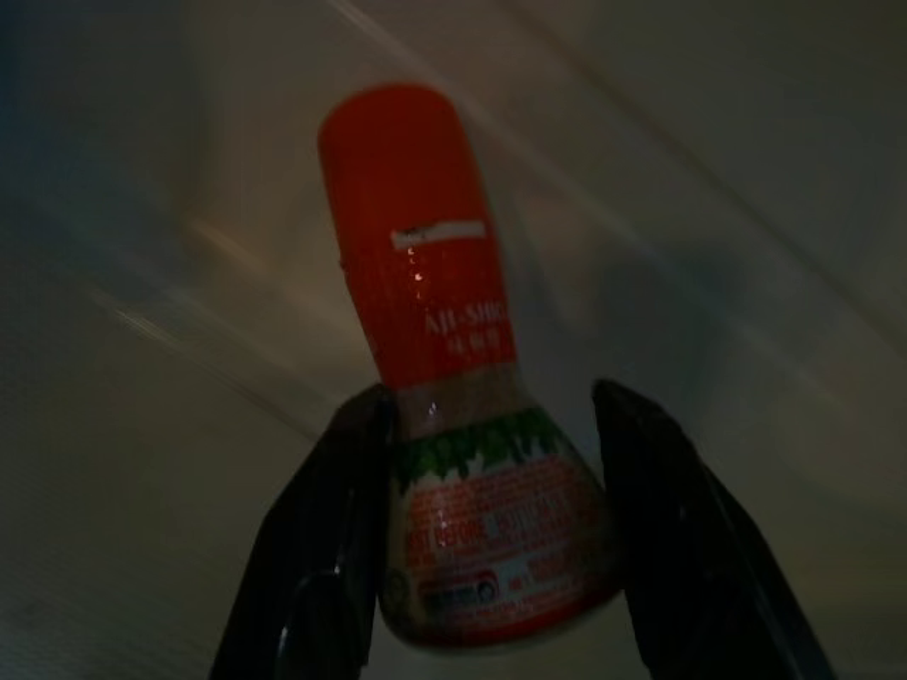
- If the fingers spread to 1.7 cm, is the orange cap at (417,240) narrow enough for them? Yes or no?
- no
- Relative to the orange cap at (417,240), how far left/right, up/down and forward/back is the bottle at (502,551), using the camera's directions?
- right by 1.3 cm / down by 4.5 cm / back by 1.9 cm
